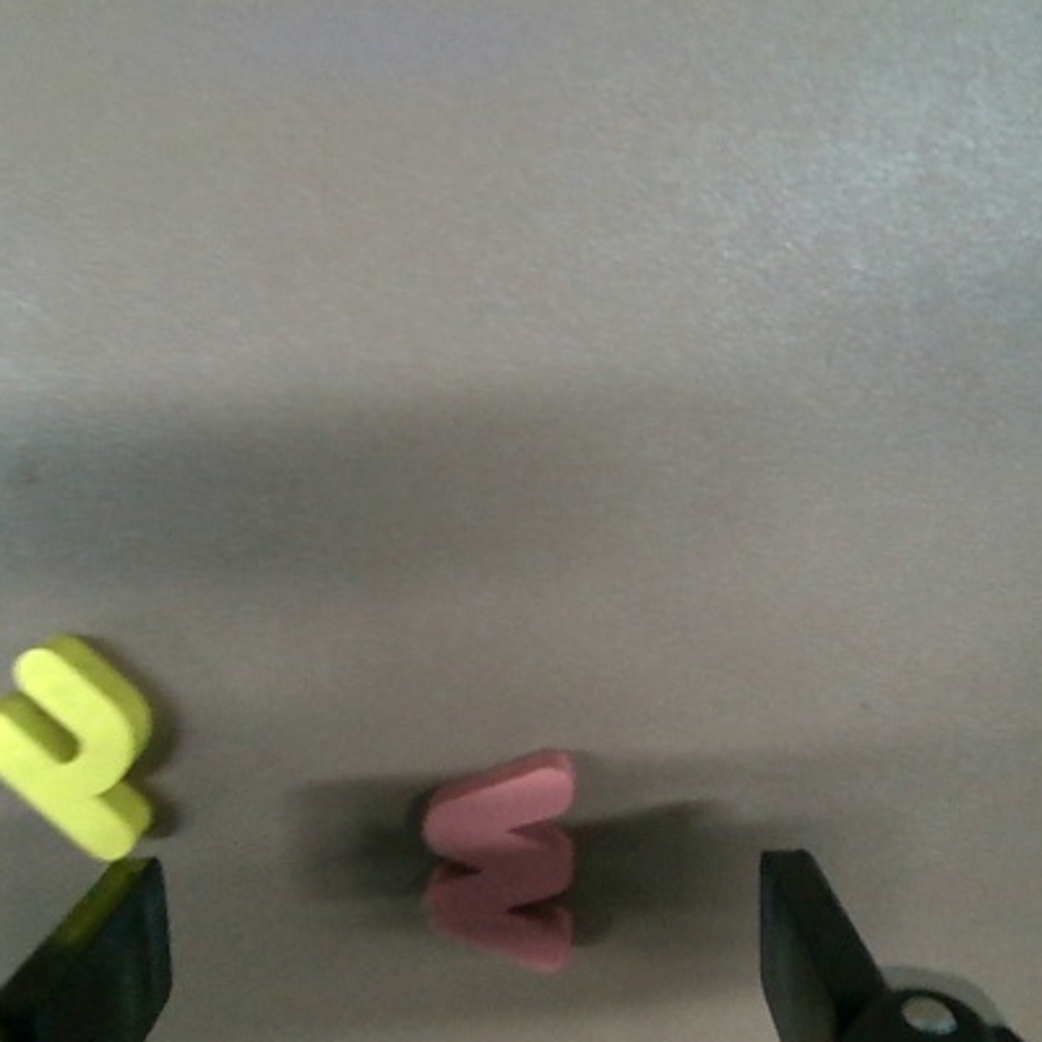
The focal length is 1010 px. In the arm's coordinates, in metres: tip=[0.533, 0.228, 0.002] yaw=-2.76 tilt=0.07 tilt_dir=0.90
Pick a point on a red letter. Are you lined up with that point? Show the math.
Red letter: at (504, 853)
Spot straight below the gripper: (465, 868)
Error right in the picture ~ 0.007 m
Error up in the picture ~ 0.004 m
Picture right, in the arm's axes = (cos(yaw), sin(yaw)) = (cos(-2.76), sin(-2.76)) = (-0.928, -0.372)
Picture up, in the arm's axes = (-sin(yaw), cos(yaw)) = (0.372, -0.928)
Move = error right * picture right + error up * picture up = 0.007 * (-0.928, -0.372) + 0.004 * (0.372, -0.928) = (-0.005, -0.006) m
Target = tip + move = (0.533, 0.228) + (-0.005, -0.006) = (0.528, 0.222) m
Distance to move = sqrt((-0.005)**2 + (-0.006)**2) = 0.008 m
Lined up (within 0.02 m)? 0.008 < 0.02, so yes
